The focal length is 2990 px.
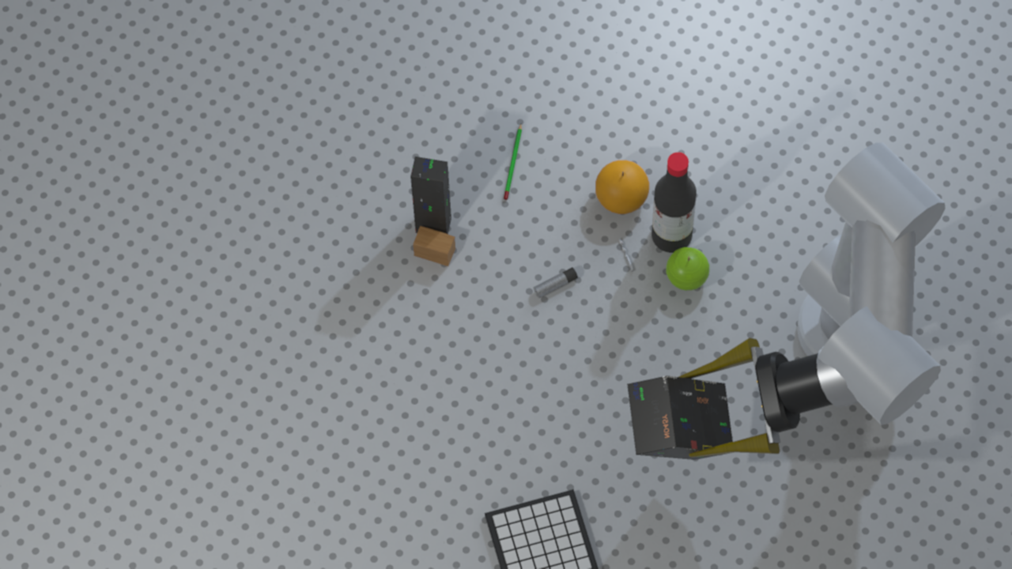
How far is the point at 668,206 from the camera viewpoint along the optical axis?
4235 mm

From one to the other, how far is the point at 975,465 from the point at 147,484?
1.167m

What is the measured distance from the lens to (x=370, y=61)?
14.783ft

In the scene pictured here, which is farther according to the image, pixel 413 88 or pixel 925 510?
pixel 413 88

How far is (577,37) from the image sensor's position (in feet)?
14.825

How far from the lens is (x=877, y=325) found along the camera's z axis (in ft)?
12.709

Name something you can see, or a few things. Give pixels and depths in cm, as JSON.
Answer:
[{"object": "pencil", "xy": [512, 163], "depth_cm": 442.1}, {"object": "box", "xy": [678, 416], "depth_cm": 398.8}]

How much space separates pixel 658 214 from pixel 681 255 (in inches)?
2.85

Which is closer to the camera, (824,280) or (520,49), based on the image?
(824,280)

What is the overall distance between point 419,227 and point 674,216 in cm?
37.6

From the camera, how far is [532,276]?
434.9cm

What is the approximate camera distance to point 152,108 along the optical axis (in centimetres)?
447.6

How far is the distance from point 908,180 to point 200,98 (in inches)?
44.97

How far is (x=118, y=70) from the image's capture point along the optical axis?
14.778 ft

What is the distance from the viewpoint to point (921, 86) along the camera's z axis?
4475 mm

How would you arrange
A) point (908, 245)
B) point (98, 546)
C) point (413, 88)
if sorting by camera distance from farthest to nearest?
point (413, 88)
point (98, 546)
point (908, 245)

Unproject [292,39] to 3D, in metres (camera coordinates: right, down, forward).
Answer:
(-0.322, -0.370, 4.523)

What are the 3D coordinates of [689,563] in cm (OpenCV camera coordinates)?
(25.5, 38.8, 415.8)
